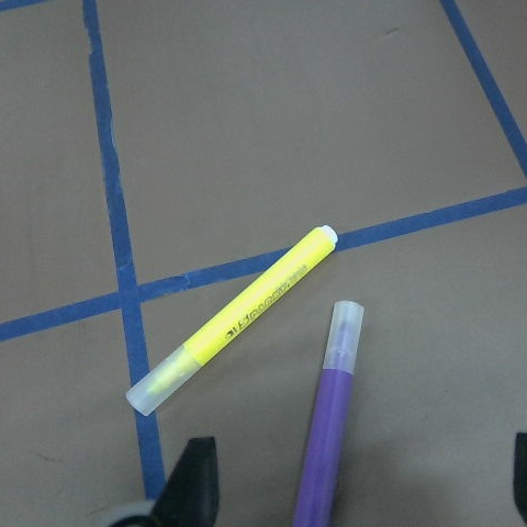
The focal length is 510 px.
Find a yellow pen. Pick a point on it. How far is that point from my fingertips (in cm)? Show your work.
Where the fingertips would meet: pixel (362, 447), depth: about 16.0 cm
Yellow pen: pixel (244, 310), depth: about 25.3 cm
Forward = object depth - fingertip depth = 25.3 - 16.0 = 9.3 cm
Right of the fingertips: about -5.2 cm
Down from the fingertips: about -3.5 cm
Distance = sqrt(forward^2 + right^2 + down^2) = sqrt(9.3^2 + (-5.2)^2 + (-3.5)^2) = 11.2 cm
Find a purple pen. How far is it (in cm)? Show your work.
Location: (316, 489)
Edge pixels: (314, 412), (345, 417)
Size in pixels = sqrt((345 - 314)^2 + (417 - 412)^2) = 31 px
True size: about 1.4 cm
Distance = focal length * true size / size in pixels = 510 * 1.4 / 31 = 23.0 cm
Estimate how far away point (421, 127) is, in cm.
30.5
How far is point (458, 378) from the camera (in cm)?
24.9
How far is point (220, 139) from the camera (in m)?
0.306
